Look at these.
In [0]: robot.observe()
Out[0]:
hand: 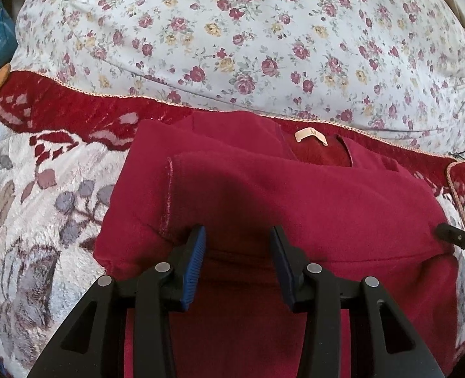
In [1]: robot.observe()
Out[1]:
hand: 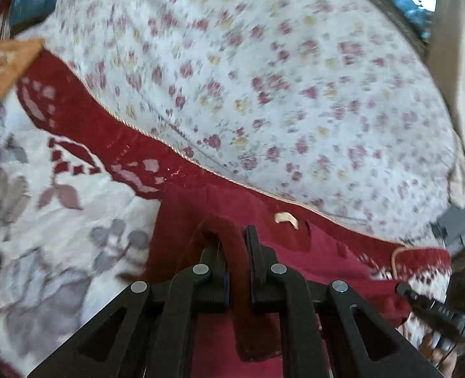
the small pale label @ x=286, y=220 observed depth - 13 in
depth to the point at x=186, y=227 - 8 in
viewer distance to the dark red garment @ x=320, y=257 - 12 in
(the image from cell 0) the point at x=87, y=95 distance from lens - 10 in
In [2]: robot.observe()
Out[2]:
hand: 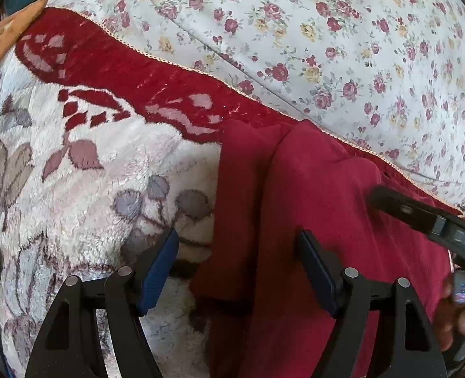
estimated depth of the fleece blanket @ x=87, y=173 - 5 in
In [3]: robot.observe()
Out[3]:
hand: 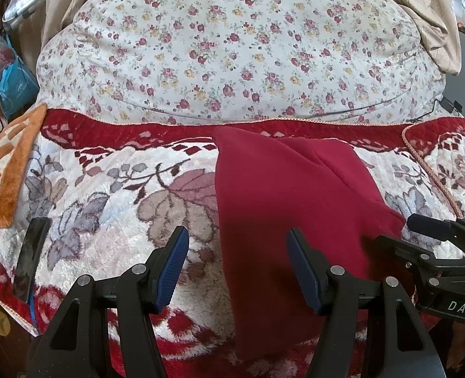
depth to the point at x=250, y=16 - 14 in
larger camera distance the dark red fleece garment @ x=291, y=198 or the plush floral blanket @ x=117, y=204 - The plush floral blanket
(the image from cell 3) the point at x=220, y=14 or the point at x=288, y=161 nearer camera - The point at x=288, y=161
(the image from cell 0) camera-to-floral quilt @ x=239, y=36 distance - 9 in
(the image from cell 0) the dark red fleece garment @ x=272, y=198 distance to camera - 5 in
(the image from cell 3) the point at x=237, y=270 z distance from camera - 6 in
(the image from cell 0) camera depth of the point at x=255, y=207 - 5 in
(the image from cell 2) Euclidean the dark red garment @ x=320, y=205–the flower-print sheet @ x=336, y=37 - 10 in
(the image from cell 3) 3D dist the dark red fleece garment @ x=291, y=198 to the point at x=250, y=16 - 19 in
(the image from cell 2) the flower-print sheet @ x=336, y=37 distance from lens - 8 in
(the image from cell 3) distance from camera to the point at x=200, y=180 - 11 in
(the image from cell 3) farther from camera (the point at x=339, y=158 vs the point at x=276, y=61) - The point at x=276, y=61
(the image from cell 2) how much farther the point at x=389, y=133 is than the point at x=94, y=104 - 3 in
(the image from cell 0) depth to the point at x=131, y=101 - 10 in
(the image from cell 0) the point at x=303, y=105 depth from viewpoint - 11 in
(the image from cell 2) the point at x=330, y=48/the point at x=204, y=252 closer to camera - The point at x=204, y=252
